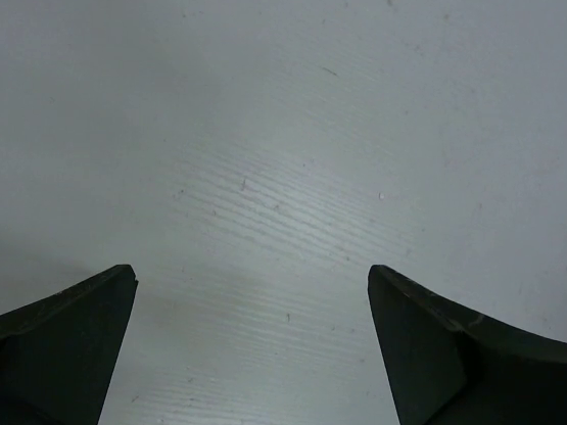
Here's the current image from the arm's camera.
Which one is more in the foreground, point 360,300 or point 60,376? Answer in JSON.
Answer: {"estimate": "point 60,376"}
So how far is point 548,233 from point 519,31 (inches)? Answer in JSON.
Answer: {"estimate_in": 5.9}
Could you tell me how far apart point 235,208 and point 230,183 really are (inches)? Answer in JSON.
Answer: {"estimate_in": 0.6}
Find the depth of point 519,31. (in inches) Answer in JSON.
Answer: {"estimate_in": 11.6}
When you look at this photo, can you tell me which of the two, point 531,267 or point 235,208, is positioned farther away from the camera that took it? Answer in JSON.
Answer: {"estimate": "point 531,267"}
How far back from the lens is point 548,233 (inches)? Answer in JSON.
Answer: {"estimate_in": 11.9}
Guess how far point 230,183 is from the lens. (in inches) Answer in JSON.
Answer: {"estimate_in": 8.7}
